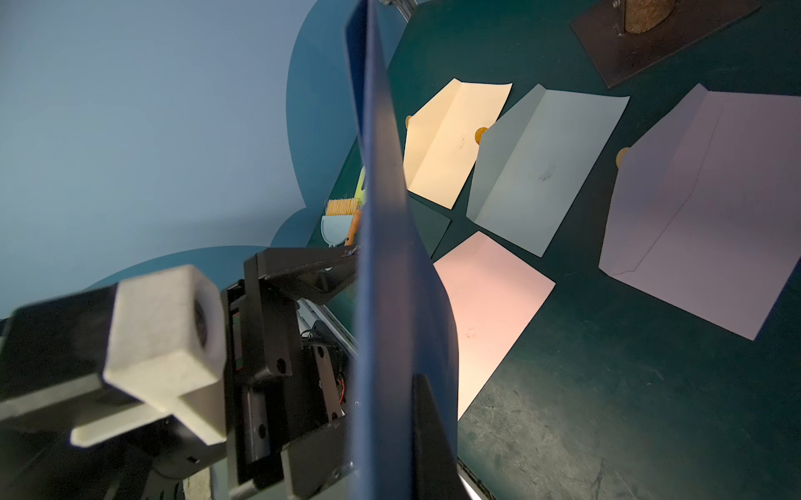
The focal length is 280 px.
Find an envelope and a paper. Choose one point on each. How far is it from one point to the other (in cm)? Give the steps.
Envelope: at (440, 153), depth ≈ 52.6 cm
Paper: at (543, 143), depth ≈ 41.1 cm
Offset in the image plane ≈ 13.5 cm
Depth offset = 52.6 - 41.1 = 11.5 cm
Total distance = √(offset in the image plane² + depth offset²) = √(13.5² + 11.5²) = 17.7 cm
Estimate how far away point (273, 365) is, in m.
0.15
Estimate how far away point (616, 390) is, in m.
0.29
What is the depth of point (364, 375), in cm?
6.2
